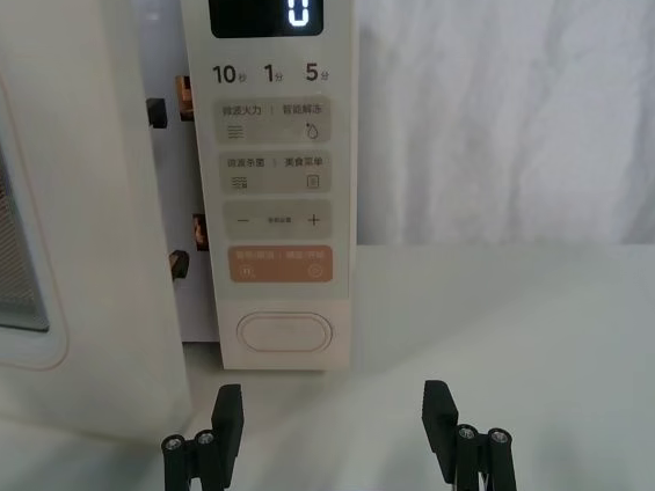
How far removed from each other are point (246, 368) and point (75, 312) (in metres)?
0.131

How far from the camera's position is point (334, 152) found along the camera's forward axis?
0.233 meters

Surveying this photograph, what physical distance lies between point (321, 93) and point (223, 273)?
4.46 inches

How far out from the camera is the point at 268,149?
232 mm

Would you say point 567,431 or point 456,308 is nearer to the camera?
point 567,431

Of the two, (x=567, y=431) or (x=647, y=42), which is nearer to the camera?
(x=567, y=431)

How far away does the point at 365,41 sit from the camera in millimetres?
501

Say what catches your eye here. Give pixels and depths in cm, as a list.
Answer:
- button (283,332): 27.5 cm

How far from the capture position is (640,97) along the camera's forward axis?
20.44 inches

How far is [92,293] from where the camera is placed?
0.171 meters

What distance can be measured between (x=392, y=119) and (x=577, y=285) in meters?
0.265

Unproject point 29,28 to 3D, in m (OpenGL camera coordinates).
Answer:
(-0.089, 0.065, -0.132)

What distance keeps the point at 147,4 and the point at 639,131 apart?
0.549 m

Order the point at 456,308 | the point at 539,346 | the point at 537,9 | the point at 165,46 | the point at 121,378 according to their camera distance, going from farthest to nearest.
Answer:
the point at 537,9
the point at 456,308
the point at 539,346
the point at 165,46
the point at 121,378

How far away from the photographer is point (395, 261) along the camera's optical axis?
1.521 feet

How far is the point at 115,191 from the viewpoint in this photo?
152mm

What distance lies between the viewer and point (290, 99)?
22.3 cm

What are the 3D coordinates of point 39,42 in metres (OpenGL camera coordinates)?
(-0.087, 0.061, -0.133)
